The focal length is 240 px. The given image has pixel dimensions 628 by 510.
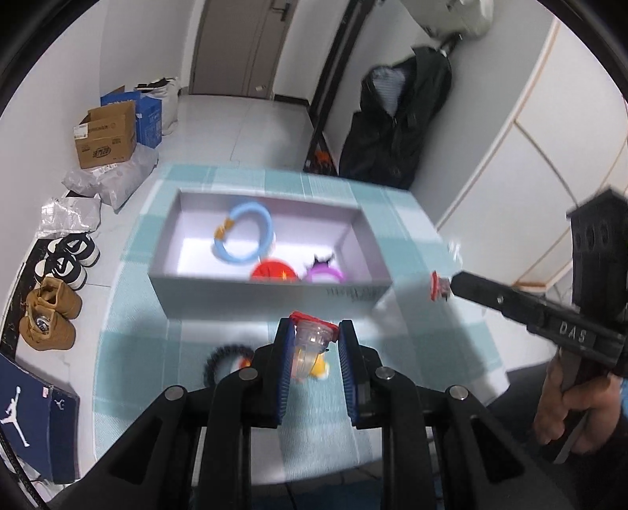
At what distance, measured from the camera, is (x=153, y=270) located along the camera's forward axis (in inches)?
5.51

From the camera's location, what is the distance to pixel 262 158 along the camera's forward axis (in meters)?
1.24

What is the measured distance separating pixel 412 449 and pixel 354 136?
2.193 feet

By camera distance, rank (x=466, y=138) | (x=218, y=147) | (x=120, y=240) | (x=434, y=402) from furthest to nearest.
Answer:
1. (x=218, y=147)
2. (x=120, y=240)
3. (x=466, y=138)
4. (x=434, y=402)

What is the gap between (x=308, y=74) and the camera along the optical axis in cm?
193.1

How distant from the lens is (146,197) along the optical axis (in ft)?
2.69

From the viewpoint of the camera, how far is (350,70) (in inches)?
42.73

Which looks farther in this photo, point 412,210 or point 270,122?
point 270,122

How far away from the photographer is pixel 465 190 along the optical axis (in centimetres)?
44.8

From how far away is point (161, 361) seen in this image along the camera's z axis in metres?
0.15

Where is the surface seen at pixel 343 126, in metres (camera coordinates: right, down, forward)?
(0.156, -0.699, 1.184)

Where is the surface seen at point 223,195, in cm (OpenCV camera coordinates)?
(-8.2, -5.5, 20.8)

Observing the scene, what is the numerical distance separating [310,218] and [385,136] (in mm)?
419

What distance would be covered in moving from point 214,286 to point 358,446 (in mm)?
164

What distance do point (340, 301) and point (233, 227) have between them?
130 mm

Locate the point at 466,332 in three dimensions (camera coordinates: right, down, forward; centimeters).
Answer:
(19.2, 9.5, 25.4)

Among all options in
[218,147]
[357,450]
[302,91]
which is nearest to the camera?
[357,450]

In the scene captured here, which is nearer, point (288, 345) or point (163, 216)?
point (288, 345)

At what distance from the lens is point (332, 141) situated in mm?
1326

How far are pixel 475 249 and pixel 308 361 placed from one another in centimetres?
70.3

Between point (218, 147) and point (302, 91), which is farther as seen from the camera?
point (302, 91)

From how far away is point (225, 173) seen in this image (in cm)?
33.5

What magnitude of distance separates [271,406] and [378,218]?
33.3cm
